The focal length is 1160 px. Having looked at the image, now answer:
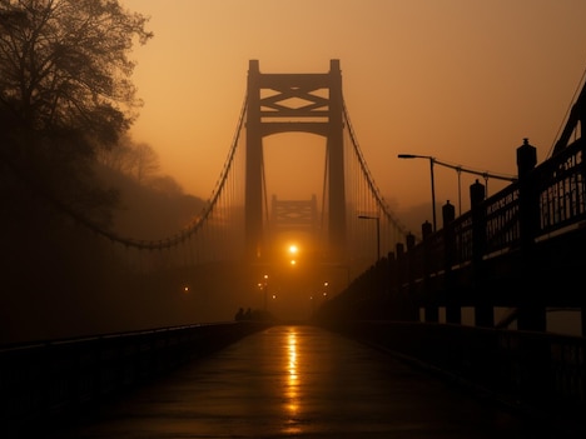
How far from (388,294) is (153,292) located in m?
38.0

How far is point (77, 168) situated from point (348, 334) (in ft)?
47.1

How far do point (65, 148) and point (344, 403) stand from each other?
35070 mm

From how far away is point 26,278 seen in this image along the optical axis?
1824 inches

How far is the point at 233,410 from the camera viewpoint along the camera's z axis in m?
12.4

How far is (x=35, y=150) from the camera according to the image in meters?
44.4

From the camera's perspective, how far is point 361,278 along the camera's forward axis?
166ft

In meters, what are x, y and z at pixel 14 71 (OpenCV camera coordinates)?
(-10.81, -5.73, 45.09)

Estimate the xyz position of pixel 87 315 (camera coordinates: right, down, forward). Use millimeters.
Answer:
(-9475, 4436, 53505)

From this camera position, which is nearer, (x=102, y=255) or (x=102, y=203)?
(x=102, y=203)

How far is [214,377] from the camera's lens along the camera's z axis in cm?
1893

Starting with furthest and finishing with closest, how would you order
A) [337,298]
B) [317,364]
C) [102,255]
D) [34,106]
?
[337,298], [102,255], [34,106], [317,364]

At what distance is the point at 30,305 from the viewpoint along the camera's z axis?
46.2 m

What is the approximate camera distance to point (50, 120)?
44.0 meters

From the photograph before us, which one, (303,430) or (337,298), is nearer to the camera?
(303,430)

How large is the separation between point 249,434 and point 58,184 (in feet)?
121

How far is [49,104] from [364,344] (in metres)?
16.6

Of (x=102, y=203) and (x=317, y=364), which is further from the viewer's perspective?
(x=102, y=203)

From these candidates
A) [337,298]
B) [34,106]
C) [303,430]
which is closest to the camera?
[303,430]

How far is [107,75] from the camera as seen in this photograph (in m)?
46.7

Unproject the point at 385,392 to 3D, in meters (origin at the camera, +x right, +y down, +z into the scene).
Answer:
(1.19, 2.23, 15.06)

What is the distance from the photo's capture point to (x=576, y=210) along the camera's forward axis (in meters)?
13.3

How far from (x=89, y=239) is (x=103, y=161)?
17516mm
